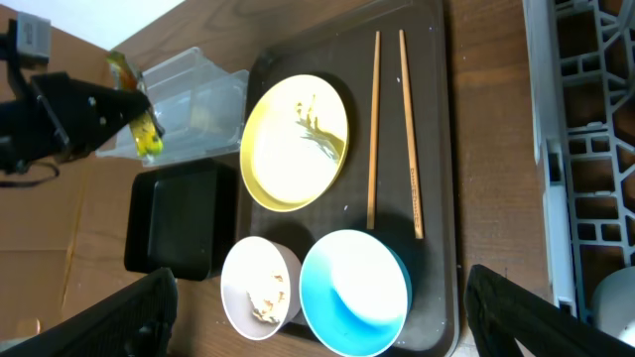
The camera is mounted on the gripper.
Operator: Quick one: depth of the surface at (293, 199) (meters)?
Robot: The z-distance from the camera to the surface at (293, 199) is 0.429 meters.
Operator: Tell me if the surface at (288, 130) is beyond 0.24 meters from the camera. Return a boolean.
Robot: True
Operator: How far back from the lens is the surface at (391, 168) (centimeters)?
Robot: The surface at (391, 168) lies at roughly 35.5 centimeters from the camera.
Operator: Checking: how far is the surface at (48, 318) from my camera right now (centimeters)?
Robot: Along the camera's viewing axis, the surface at (48, 318) is 84.0 centimeters out.
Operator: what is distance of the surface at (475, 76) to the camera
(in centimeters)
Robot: The surface at (475, 76) appears at a camera distance of 32.0 centimeters.
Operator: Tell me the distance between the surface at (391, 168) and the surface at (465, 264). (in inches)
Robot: Between the surface at (391, 168) and the surface at (465, 264), the distance is 4.8 inches.
